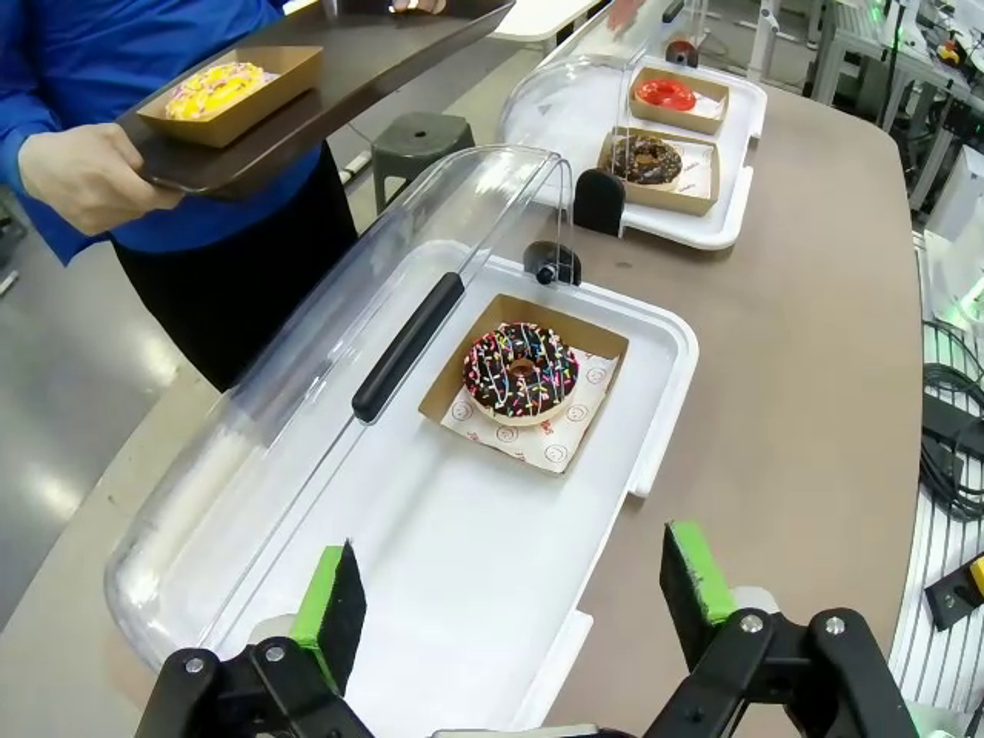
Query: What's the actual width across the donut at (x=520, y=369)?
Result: Roughly 9.2 cm.
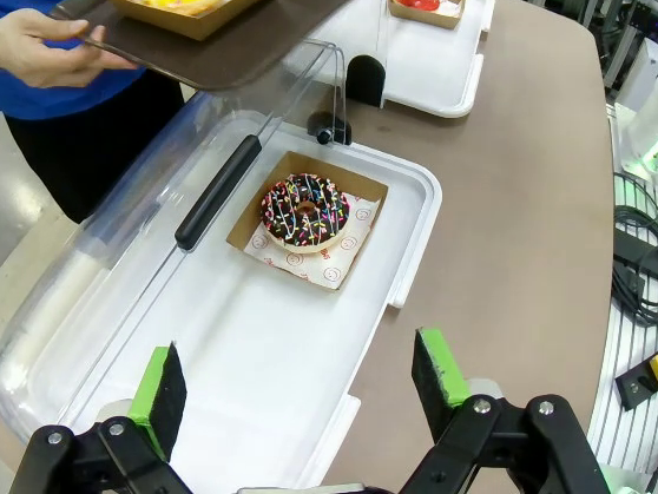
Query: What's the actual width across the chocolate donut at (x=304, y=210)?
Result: Roughly 8.9 cm.
